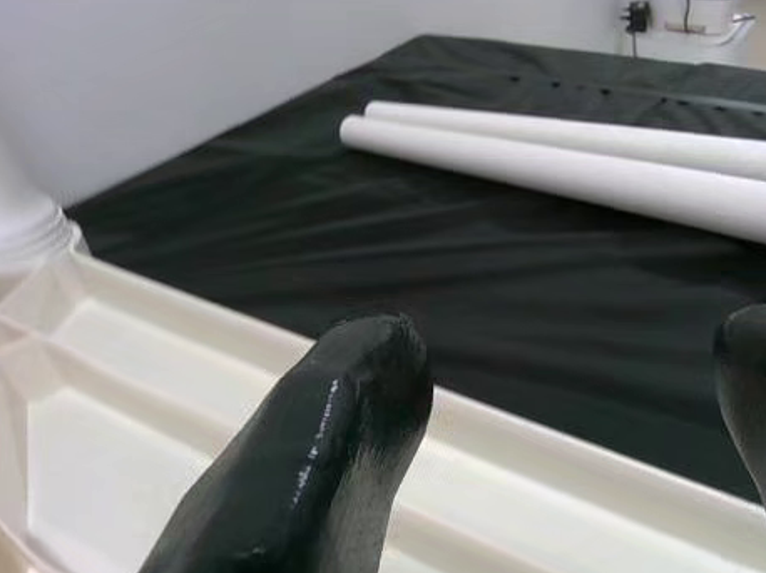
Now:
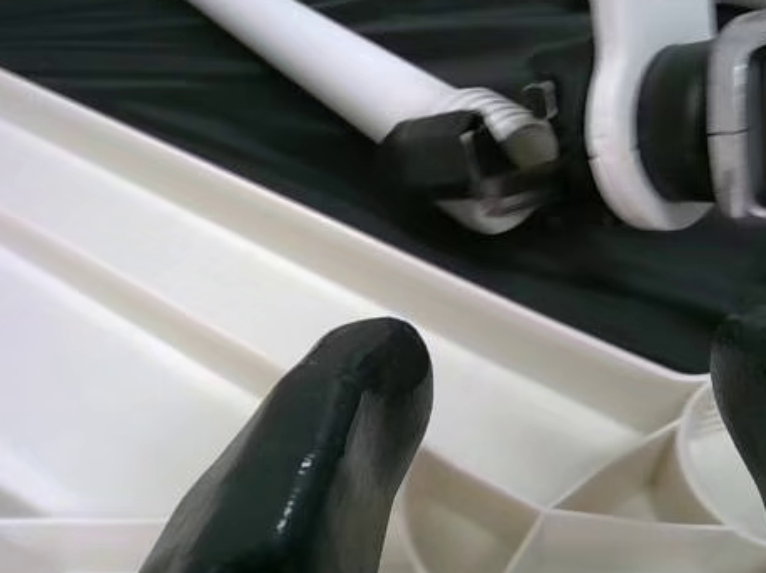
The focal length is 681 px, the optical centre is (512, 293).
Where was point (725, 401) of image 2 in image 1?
on the gripper
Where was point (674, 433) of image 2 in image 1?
out of view
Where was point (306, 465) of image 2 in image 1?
on the gripper
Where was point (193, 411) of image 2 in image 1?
out of view
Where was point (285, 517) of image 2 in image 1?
on the gripper
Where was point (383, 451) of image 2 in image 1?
on the gripper
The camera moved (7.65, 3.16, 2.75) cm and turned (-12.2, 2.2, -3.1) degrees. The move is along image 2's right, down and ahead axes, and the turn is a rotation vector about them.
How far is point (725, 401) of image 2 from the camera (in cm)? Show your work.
Same point in image 1: it moves with the camera, so can't triangulate
Estimated depth: about 10.1 cm
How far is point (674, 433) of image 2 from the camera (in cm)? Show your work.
Same point in image 1: out of view, so can't triangulate
Estimated depth: about 17.0 cm
